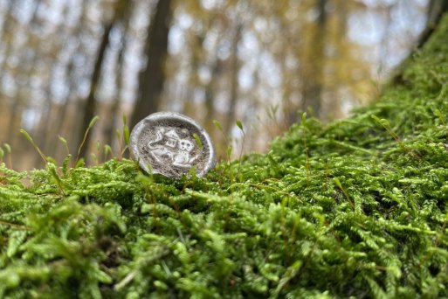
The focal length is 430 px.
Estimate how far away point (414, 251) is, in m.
0.072
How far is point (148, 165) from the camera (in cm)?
8.0
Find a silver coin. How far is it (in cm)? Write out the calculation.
Position in the image: (171, 145)
Edge pixels: (130, 135), (216, 157)
Apparent span = √((216 - 130)² + (157 - 135)²) = 89 px
True span ≈ 1.8 cm
Depth = focal length · true span / apparent span = 430 · 1.8 / 89 = 8.7 cm
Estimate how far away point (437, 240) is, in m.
0.070
